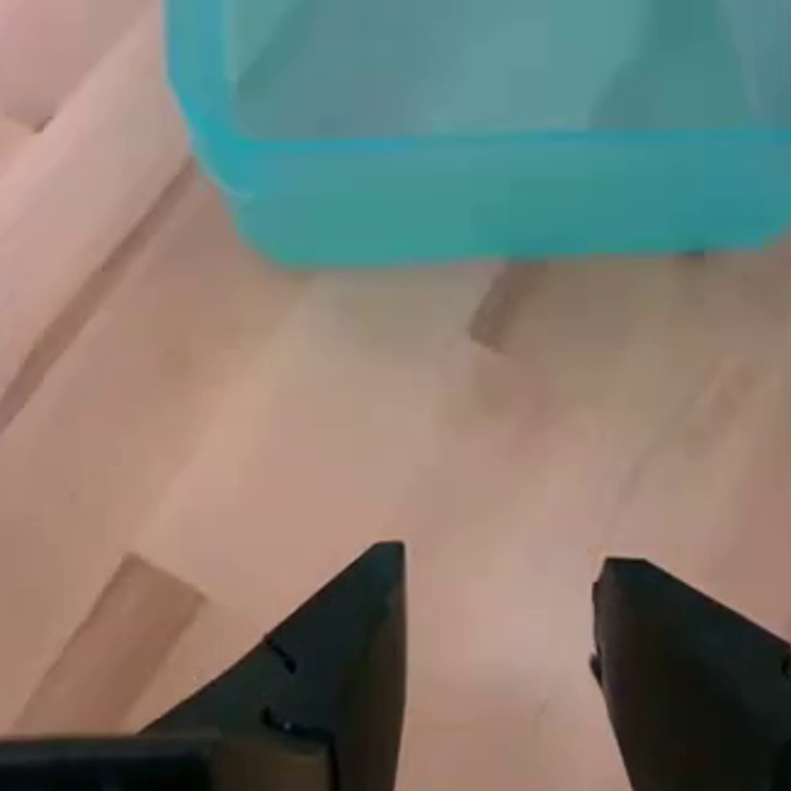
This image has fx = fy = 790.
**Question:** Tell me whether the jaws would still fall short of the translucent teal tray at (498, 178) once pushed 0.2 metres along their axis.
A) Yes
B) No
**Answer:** B

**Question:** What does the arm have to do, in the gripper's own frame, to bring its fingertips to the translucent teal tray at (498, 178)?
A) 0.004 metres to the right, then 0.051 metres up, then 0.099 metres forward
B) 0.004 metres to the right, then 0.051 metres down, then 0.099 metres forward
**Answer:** A

